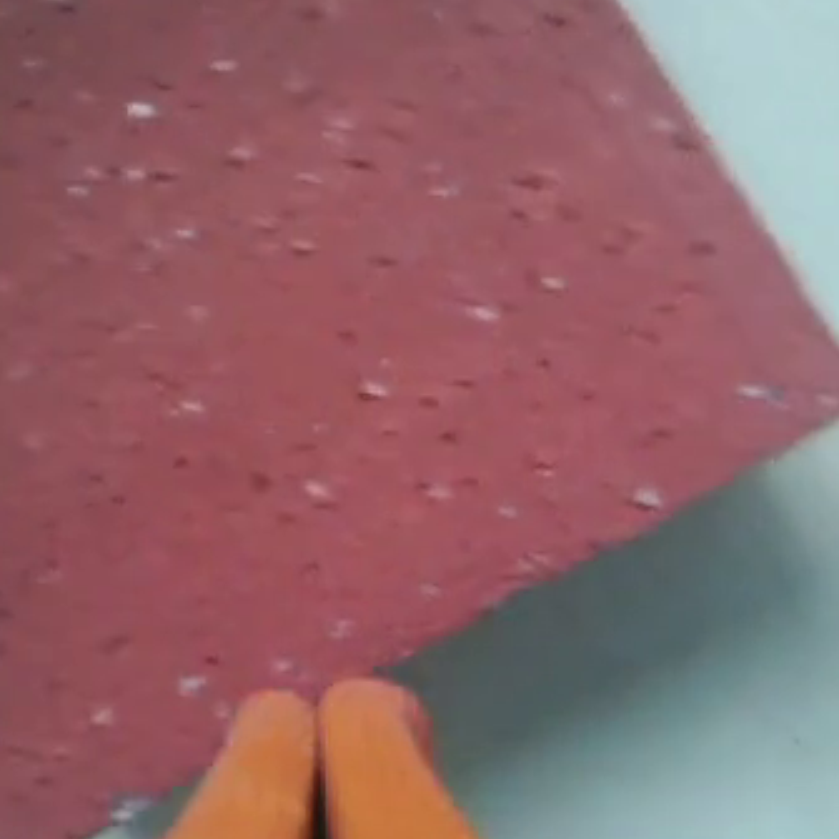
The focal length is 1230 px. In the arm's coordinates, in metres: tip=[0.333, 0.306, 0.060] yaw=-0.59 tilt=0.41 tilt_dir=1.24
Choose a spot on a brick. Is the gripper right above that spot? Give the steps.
Brick: at (206, 281)
Going straight down, the gripper lands at: (369, 676)
Error right in the image ~ -0.018 m
Error up in the image ~ 0.053 m
Image right, in the arm's axes = (cos(yaw), sin(yaw)) = (cos(-0.59), sin(-0.59)) = (0.831, -0.556)
Image up, in the arm's axes = (-sin(yaw), cos(yaw)) = (0.556, 0.831)
Move = error right * image right + error up * image up = -0.018 * (0.831, -0.556) + 0.053 * (0.556, 0.831) = (0.015, 0.054) m
Goal = tip + move = (0.333, 0.306) + (0.015, 0.054) = (0.348, 0.360) m
Length of the move = sqrt(0.015**2 + 0.054**2) = 0.056 m
Lined up (within 0.02 m)? 0.056 >= 0.02, so no
